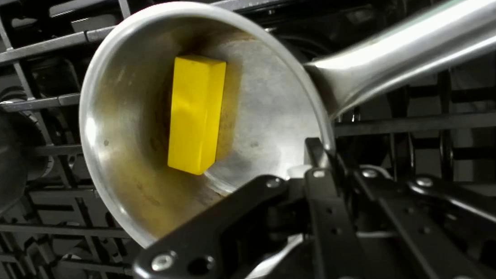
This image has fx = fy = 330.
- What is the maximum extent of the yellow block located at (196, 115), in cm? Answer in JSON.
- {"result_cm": 8.3}
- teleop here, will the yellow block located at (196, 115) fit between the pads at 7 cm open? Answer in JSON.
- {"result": true}
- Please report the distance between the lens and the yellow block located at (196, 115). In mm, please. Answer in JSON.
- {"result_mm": 221}
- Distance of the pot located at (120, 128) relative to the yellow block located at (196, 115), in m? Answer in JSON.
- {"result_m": 0.052}
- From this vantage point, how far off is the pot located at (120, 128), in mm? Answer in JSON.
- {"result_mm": 222}
